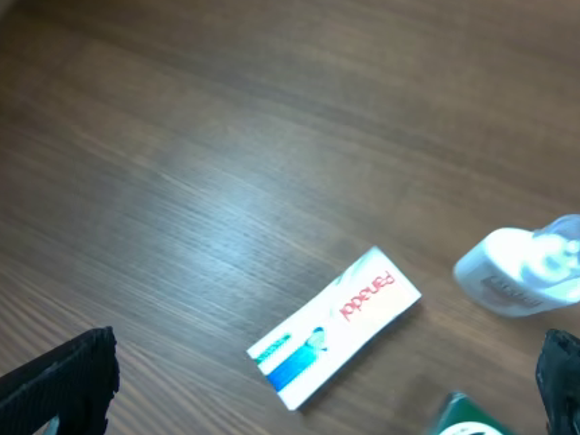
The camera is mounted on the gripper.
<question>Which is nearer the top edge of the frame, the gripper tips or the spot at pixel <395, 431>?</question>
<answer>the gripper tips</answer>
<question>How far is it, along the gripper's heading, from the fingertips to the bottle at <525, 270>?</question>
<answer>approximately 0.129m</answer>
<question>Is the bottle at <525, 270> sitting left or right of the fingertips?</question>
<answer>right</answer>
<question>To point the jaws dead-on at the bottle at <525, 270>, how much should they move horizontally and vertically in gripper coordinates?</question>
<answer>0.109m to the right, 0.071m down</answer>
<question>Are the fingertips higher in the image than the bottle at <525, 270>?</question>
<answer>no</answer>
